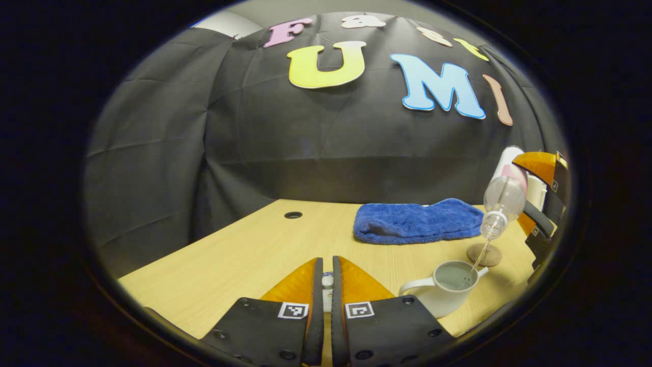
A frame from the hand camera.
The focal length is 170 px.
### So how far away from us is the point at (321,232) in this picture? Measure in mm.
389mm.

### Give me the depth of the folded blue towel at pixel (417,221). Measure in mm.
334mm.

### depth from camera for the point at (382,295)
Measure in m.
0.074m.

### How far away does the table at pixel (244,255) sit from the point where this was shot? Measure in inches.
10.4in.

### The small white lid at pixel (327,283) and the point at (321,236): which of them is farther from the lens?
The point at (321,236).

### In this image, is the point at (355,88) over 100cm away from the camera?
No.

